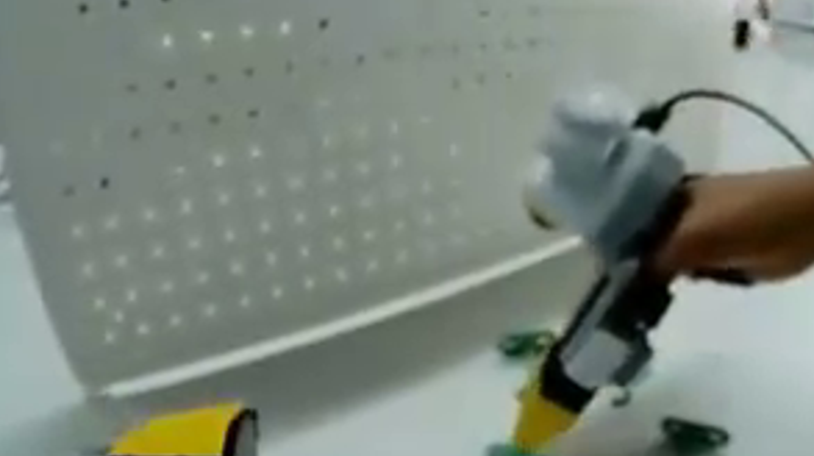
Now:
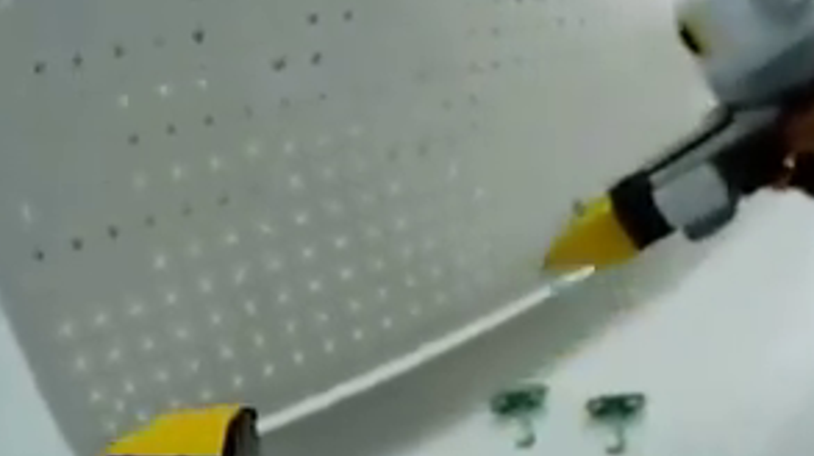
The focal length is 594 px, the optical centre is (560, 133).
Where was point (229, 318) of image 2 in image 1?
[243, 235]
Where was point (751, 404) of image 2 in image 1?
[759, 369]
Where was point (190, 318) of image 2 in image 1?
[203, 230]
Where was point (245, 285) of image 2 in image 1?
[264, 201]
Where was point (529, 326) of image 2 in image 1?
[542, 277]
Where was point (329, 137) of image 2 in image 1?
[364, 61]
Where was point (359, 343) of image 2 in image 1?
[373, 274]
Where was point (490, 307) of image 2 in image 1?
[505, 254]
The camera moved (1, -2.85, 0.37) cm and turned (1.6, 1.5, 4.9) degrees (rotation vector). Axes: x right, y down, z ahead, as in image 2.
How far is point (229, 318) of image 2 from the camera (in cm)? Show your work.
Same point in image 1: (243, 235)
Lens distortion: too large to triangulate
Estimated depth ~ 33.6 cm
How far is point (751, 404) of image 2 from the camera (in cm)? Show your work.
Same point in image 1: (759, 369)
Lens distortion: too large to triangulate
Estimated depth ~ 39.1 cm
